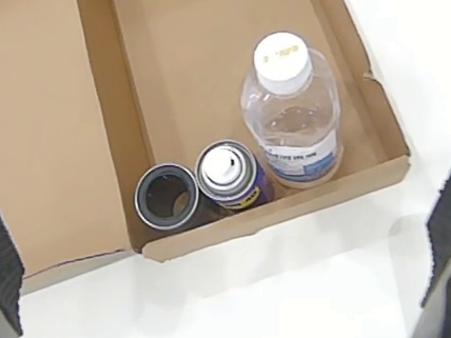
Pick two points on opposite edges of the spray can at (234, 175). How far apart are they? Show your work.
Real size ≈ 4.1 cm
Edge pixels: (206, 195), (256, 161)
Apparent size = √((256 - 206)² + (195 - 161)²) = 60 px
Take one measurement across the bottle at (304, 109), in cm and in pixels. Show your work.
Real size ≈ 5.9 cm
Edge pixels: (243, 112), (339, 108)
Apparent size = √((339 - 243)² + (112 - 108)²) = 96 px
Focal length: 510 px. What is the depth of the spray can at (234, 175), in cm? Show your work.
Depth = focal length · real size / apparent size = 510 · 4.1 / 60 = 34.9 cm
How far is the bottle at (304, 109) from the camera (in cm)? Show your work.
Depth = focal length · real size / apparent size = 510 · 5.9 / 96 = 31.3 cm
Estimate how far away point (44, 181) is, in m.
0.426
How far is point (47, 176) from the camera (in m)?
0.426
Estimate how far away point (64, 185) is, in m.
0.416
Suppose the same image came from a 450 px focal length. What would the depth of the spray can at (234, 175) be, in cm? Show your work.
Depth = focal length · real size / apparent size = 450 · 4.1 / 60 = 30.7 cm
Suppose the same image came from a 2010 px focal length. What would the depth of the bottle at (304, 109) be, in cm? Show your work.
Depth = focal length · real size / apparent size = 2010 · 5.9 / 96 = 123.5 cm
